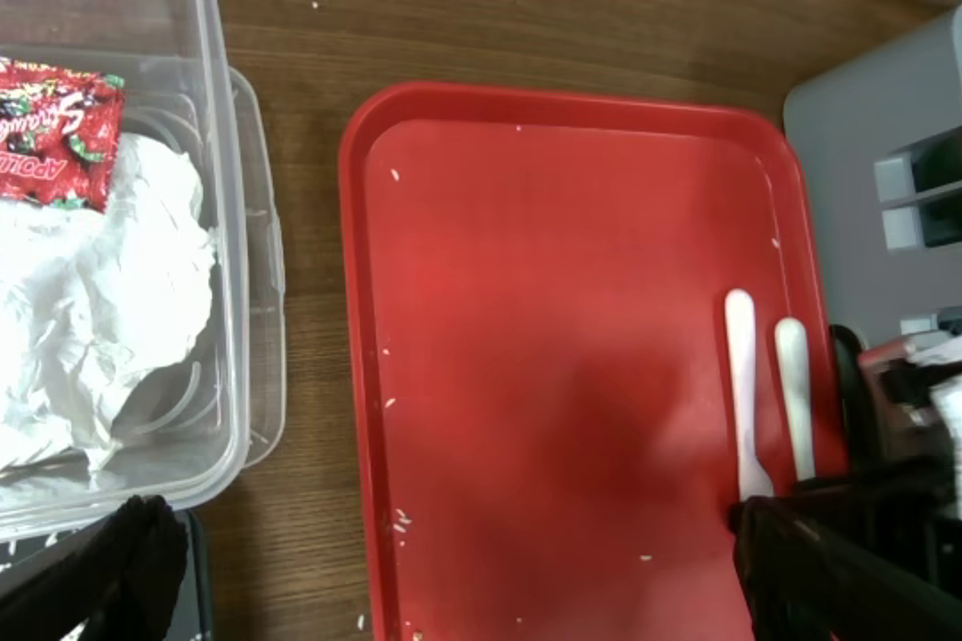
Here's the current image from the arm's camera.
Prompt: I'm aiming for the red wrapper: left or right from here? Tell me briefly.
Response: Hmm, left.

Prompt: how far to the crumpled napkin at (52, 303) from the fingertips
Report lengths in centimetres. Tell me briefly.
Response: Roughly 18.6 cm.

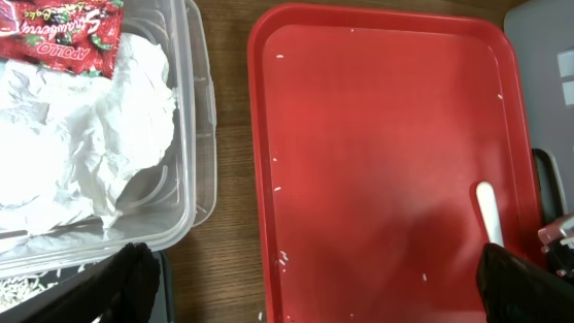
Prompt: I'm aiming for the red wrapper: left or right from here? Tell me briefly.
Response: Hmm, left.

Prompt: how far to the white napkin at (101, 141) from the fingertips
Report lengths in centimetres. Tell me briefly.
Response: Roughly 18.5 cm.

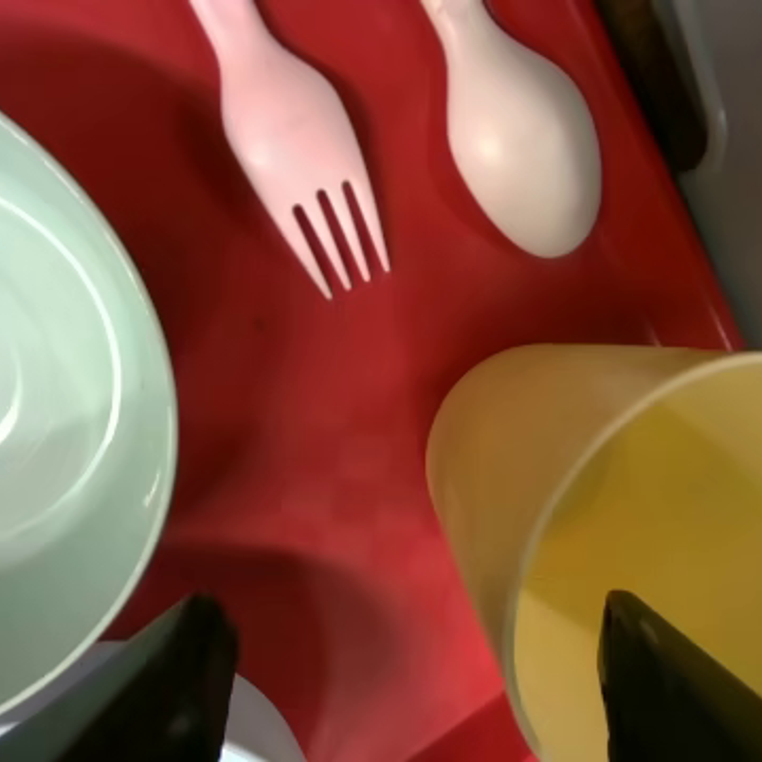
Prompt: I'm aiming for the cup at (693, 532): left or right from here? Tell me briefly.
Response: Hmm, right.

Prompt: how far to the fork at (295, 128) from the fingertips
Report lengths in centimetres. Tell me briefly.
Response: Roughly 10.5 cm.

